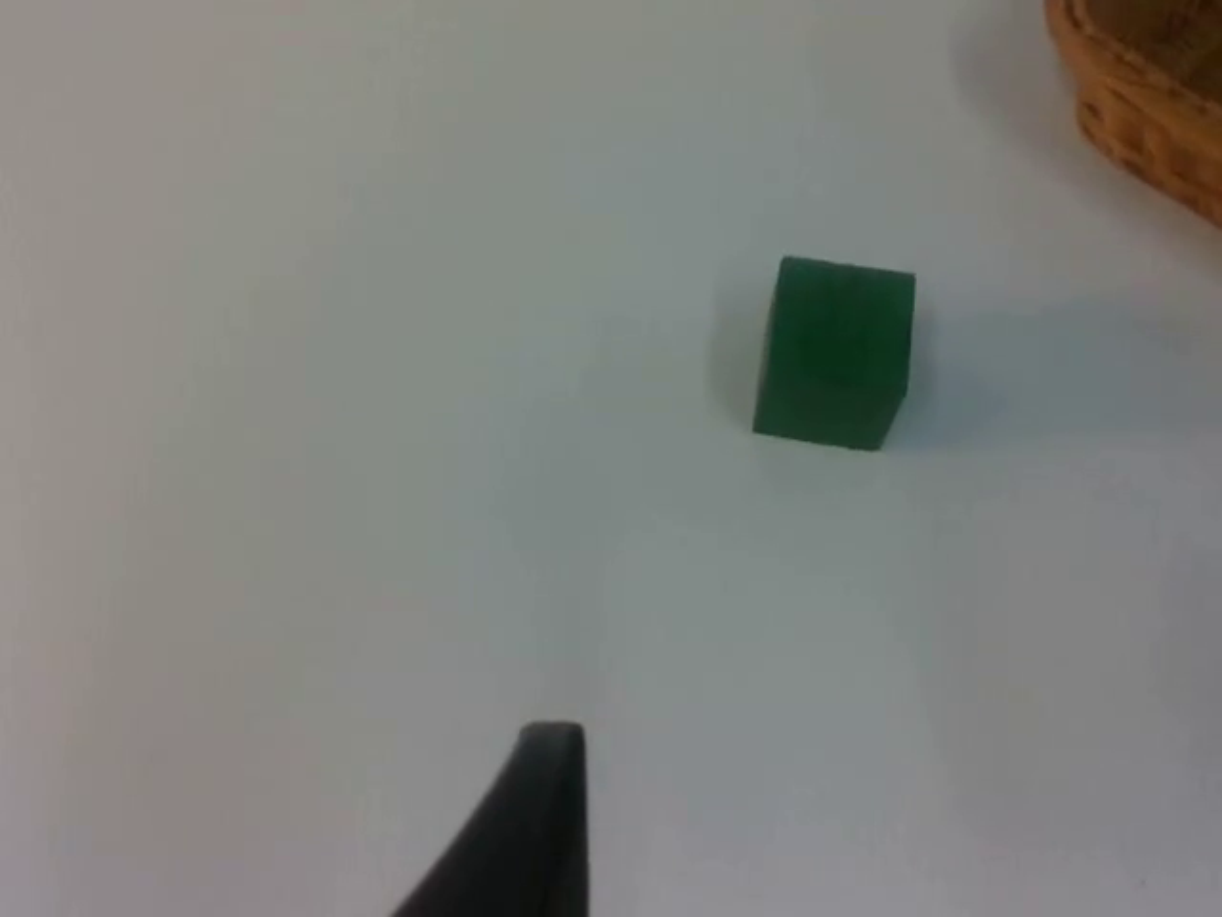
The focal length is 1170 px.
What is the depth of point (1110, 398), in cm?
45.5
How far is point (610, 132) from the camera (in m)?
0.513
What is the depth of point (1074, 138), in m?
0.511
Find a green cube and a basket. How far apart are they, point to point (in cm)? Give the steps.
Green cube: at (837, 348), depth: about 40.8 cm
Basket: at (1169, 109), depth: about 43.7 cm
Difference across the image: about 15.7 cm
Depth difference = 43.7 - 40.8 = 2.9 cm
Distance = sqrt(difference across the image^2 + depth difference^2) = sqrt(15.7^2 + 2.9^2) = 16.0 cm
